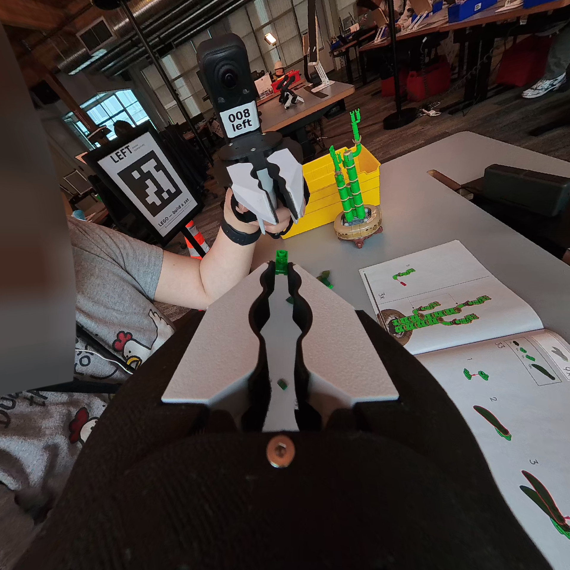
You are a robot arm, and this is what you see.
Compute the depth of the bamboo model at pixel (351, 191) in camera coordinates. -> 464 millimetres
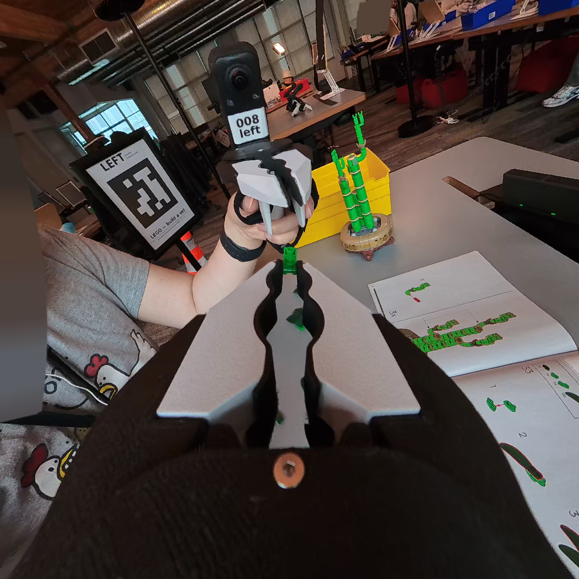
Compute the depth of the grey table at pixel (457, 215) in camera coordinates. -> 505 millimetres
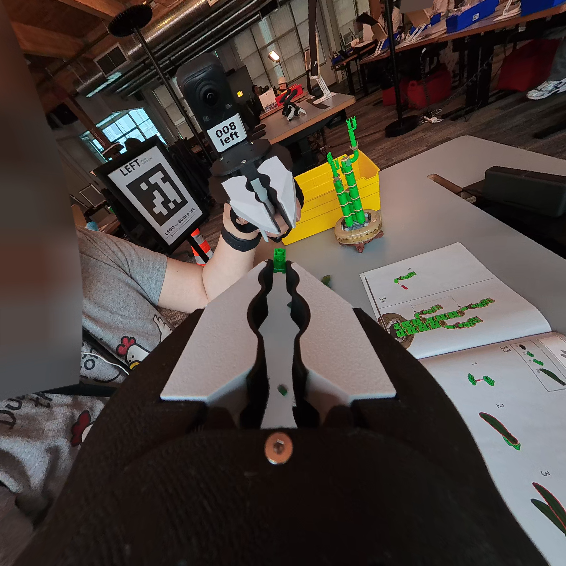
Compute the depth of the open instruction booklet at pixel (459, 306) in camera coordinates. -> 336 millimetres
